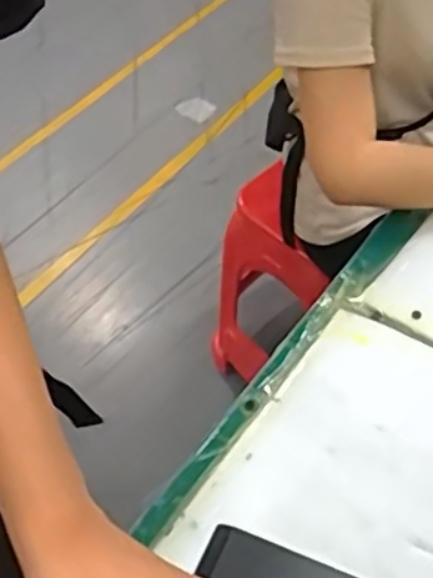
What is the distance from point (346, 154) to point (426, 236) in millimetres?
128

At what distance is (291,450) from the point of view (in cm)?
72.6

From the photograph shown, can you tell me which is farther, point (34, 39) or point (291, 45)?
point (34, 39)

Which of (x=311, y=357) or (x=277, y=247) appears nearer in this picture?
(x=311, y=357)

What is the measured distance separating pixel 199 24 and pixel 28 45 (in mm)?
504

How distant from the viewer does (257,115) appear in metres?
2.056

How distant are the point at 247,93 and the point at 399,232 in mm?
1305

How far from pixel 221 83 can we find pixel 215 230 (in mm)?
486

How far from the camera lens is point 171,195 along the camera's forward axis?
2.053 m

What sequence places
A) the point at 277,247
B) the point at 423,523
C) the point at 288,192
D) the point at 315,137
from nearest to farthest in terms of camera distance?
the point at 423,523 < the point at 315,137 < the point at 288,192 < the point at 277,247

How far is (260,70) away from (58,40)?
0.612 meters

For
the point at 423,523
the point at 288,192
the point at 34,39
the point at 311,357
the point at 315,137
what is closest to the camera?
the point at 423,523

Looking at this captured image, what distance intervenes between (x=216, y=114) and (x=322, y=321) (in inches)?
56.59

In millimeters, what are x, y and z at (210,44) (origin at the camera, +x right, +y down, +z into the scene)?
(-18, -720, 2257)

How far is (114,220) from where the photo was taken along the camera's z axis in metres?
2.099

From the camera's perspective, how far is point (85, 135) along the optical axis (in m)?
2.285

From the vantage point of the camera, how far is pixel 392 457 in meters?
0.709

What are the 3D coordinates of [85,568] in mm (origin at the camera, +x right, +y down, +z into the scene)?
(-57, 123, 363)

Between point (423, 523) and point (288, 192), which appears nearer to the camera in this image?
point (423, 523)

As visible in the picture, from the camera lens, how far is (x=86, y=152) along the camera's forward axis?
7.411 feet

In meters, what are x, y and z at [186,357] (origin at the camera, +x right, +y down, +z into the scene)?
(-0.066, 0.154, 1.826)

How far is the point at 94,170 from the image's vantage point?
87.64 inches

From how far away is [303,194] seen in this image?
1123 mm
